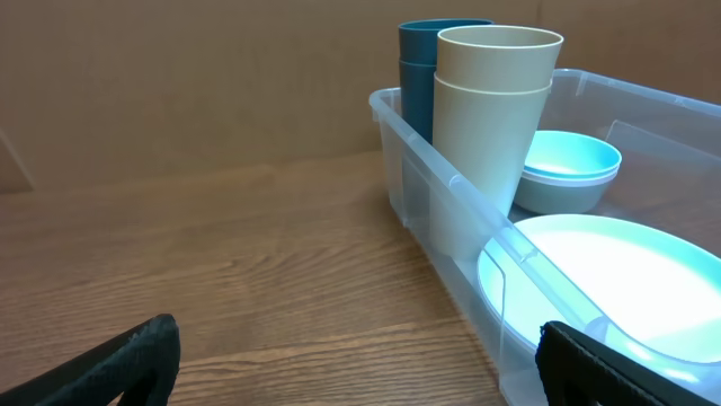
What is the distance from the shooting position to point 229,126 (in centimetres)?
56.9

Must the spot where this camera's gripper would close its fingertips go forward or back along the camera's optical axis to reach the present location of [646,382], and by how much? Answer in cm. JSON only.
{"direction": "back", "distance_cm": 3.2}

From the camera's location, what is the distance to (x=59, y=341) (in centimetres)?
30.9

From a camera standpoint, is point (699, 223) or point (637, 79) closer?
point (699, 223)

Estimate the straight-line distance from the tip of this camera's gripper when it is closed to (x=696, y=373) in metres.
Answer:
0.13

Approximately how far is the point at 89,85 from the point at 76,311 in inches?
13.36

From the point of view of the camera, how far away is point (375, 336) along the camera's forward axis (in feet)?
0.96

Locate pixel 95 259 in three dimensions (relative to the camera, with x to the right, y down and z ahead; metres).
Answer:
(-0.301, 0.062, 0.407)

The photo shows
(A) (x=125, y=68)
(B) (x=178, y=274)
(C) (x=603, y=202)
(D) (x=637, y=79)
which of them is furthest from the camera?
(D) (x=637, y=79)

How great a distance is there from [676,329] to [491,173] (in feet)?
0.56

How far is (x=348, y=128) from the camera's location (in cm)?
59.9

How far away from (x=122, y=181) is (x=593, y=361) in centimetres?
67.5

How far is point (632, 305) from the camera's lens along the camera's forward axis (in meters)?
0.28

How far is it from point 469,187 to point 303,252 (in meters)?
0.22

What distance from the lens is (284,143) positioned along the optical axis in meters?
0.60

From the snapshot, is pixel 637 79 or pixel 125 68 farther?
pixel 637 79

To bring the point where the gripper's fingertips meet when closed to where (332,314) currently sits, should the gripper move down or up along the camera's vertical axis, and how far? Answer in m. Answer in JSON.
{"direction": "down", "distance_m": 0.061}

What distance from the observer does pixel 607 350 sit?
0.08 meters

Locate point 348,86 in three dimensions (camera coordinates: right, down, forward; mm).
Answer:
(-22, -182, 564)

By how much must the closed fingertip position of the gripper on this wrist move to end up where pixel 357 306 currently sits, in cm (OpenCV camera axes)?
(-0.4, 5.6, 22.9)

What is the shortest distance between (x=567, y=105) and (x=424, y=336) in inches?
14.22

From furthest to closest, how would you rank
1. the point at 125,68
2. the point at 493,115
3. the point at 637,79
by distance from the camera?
the point at 637,79, the point at 125,68, the point at 493,115

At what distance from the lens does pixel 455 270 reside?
11.67 inches

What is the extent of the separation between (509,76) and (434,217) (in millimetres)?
120

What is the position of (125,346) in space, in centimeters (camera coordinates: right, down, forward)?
(-4.9, 2.9, 7.4)

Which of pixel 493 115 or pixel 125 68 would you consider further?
pixel 125 68

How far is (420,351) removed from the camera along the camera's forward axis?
0.28 metres
